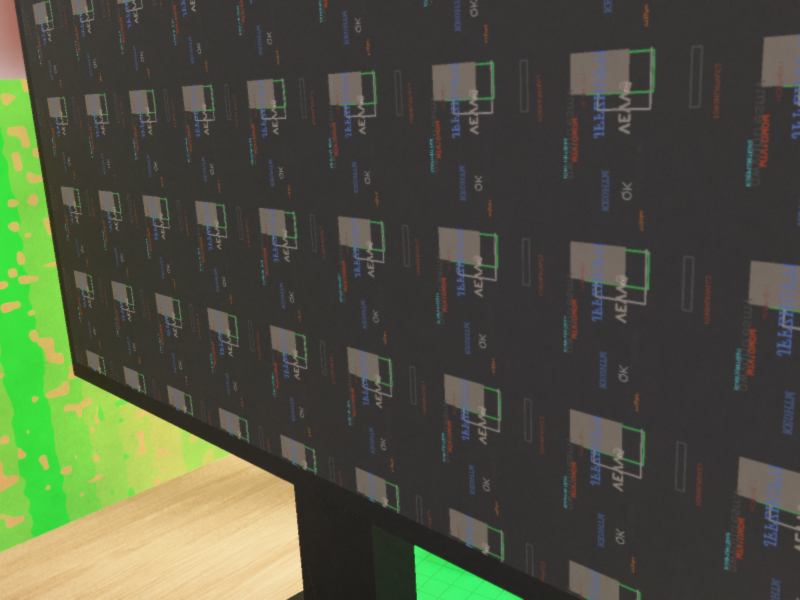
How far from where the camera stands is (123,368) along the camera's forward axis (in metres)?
0.474

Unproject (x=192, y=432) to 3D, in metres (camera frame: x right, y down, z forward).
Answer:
(-0.111, 0.071, 0.428)

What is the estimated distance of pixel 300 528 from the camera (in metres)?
0.389

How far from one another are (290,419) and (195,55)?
164 mm

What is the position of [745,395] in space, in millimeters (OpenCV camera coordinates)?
(87, 24, 203)

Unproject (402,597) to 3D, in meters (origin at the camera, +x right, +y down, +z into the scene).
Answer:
(0.001, 0.136, 0.368)

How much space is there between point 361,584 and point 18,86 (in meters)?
0.471

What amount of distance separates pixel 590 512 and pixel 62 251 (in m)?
0.384

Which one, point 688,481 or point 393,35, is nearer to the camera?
point 688,481

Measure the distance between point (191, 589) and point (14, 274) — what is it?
0.931ft

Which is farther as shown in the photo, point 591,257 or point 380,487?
point 380,487

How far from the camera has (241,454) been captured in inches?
15.57

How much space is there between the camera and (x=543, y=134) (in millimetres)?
230

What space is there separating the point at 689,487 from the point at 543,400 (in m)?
0.050

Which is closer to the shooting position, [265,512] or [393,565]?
[393,565]

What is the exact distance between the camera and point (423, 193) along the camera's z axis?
0.882ft

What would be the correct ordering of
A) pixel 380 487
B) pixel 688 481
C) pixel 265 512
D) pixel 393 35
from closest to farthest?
pixel 688 481, pixel 393 35, pixel 380 487, pixel 265 512

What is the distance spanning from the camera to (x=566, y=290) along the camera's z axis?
0.773 ft

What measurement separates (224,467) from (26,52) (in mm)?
381

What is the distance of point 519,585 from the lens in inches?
10.86

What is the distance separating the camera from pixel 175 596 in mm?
527

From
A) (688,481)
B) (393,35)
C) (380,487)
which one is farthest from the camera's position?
(380,487)

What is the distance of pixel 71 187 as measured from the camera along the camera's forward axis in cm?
47.3
